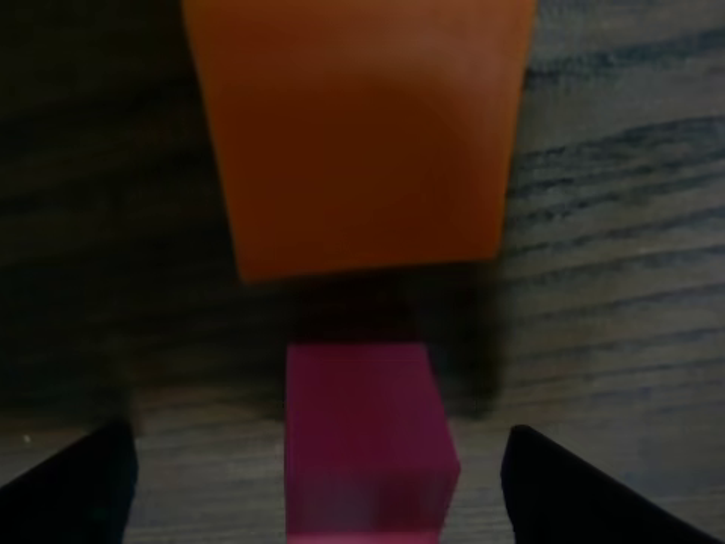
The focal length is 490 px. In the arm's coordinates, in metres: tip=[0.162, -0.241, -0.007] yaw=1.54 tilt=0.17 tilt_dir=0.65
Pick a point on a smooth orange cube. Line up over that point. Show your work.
Smooth orange cube: at (361, 136)
Spot straight below the gripper: (312, 420)
Error right in the image: about 0.004 m
Error up in the image: about 0.069 m
Image right, in the arm's axes = (cos(yaw), sin(yaw)) = (cos(1.54), sin(1.54)) = (0.031, 1.000)
Image up, in the arm's axes = (-sin(yaw), cos(yaw)) = (-1.000, 0.031)
Move = error right * image right + error up * image up = 0.004 * (0.031, 1.000) + 0.069 * (-1.000, 0.031) = (-0.069, 0.006) m
Target = tip + move = (0.162, -0.241) + (-0.069, 0.006) = (0.093, -0.235) m
Length of the move = sqrt((-0.069)^2 + 0.006^2) = 0.069 m
Lined up to begin with (within 0.02 m)? 0.069 >= 0.02, so no
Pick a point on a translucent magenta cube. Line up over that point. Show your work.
Translucent magenta cube: at (367, 431)
Spot straight below the gripper: (312, 420)
Error right in the image: about 0.007 m
Error up in the image: about 0.022 m, ignoring height (the point only appears below the landing spot because of the viewpoint)
Image right, in the arm's axes = (cos(yaw), sin(yaw)) = (cos(1.54), sin(1.54)) = (0.031, 1.000)
Image up, in the arm's axes = (-sin(yaw), cos(yaw)) = (-1.000, 0.031)
Move = error right * image right + error up * image up = 0.007 * (0.031, 1.000) + 0.022 * (-1.000, 0.031) = (-0.022, 0.008) m
Target = tip + move = (0.162, -0.241) + (-0.022, 0.008) = (0.140, -0.233) m
Length of the move = sqrt((-0.022)^2 + 0.008^2) = 0.023 m
Lined up to begin with (within 0.02 m)? 0.023 >= 0.02, so no
